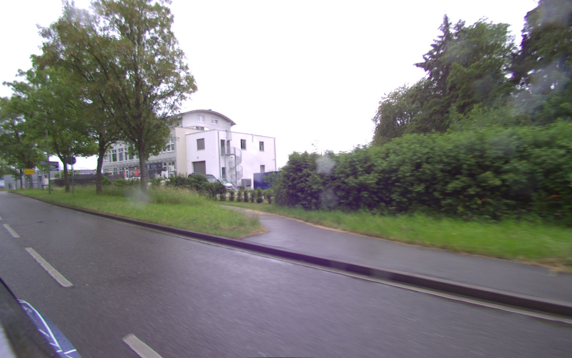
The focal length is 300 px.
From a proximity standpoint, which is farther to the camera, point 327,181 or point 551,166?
point 327,181

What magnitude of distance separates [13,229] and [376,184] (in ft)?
38.5

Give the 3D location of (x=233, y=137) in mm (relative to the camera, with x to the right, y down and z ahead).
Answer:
(-8008, -6525, 49175)

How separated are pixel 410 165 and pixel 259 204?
31.9ft

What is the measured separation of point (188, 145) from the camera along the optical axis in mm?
49638

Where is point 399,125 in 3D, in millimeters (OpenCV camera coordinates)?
(22351, -9633, 56376)

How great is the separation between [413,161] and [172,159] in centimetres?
4530

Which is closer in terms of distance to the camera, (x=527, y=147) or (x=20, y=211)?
(x=527, y=147)

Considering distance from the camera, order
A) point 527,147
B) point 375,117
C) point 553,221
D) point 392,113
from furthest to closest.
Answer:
1. point 375,117
2. point 392,113
3. point 527,147
4. point 553,221

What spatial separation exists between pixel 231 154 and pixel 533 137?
1715 inches

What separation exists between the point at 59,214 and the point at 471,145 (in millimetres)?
17334

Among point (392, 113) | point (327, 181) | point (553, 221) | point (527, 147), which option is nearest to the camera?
point (553, 221)

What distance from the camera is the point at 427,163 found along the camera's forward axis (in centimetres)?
955

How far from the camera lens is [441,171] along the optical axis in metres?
8.69

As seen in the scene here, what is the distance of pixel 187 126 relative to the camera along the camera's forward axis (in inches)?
2278

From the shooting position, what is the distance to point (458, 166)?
8.51 meters

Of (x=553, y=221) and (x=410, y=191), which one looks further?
(x=410, y=191)

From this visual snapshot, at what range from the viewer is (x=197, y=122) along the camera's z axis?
196ft

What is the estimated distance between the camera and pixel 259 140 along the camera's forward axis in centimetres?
5488

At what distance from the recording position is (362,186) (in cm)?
998

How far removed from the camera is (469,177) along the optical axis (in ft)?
26.6

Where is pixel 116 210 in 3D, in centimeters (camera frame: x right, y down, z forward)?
(-693, 134, 1249)

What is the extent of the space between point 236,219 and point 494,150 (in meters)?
7.17
